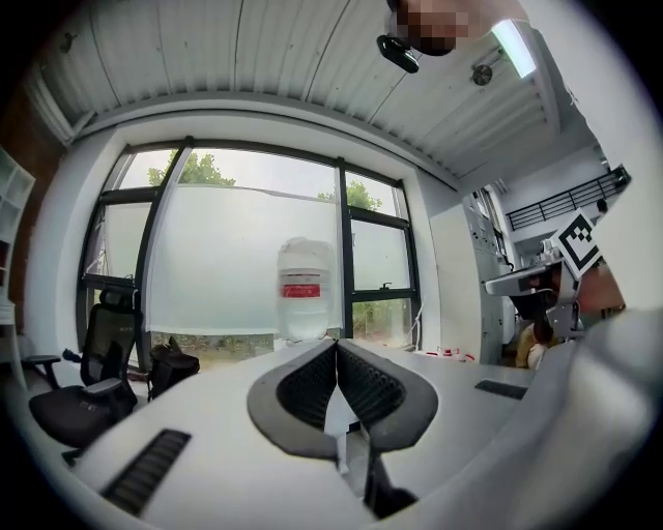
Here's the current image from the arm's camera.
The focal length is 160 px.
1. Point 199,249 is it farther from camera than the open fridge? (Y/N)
The camera can't see the open fridge from here.
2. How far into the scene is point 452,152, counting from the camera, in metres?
Roughly 1.573 m.
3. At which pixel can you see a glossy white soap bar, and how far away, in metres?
This image doesn't seem to have a glossy white soap bar in it.
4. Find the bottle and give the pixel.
303,289
